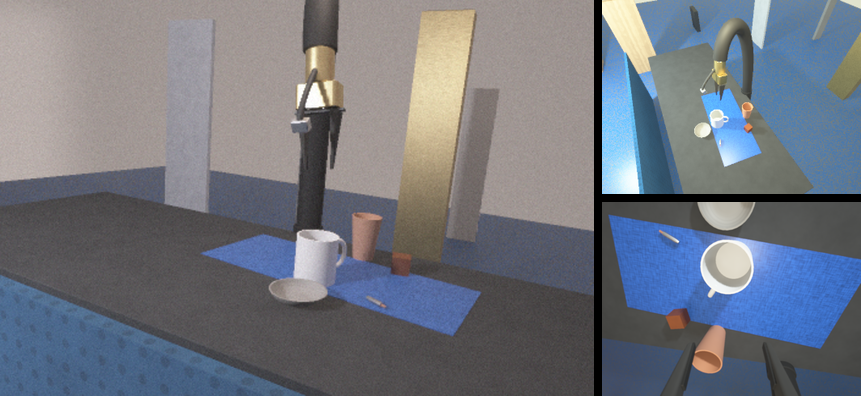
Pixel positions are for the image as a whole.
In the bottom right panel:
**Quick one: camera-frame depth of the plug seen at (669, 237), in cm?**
29.0cm

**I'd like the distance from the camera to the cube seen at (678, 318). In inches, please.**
13.4in

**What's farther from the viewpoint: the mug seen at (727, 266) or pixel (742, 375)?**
pixel (742, 375)

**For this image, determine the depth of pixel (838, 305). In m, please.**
0.312m

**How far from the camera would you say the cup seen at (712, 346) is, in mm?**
298mm

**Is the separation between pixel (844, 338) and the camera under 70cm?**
yes

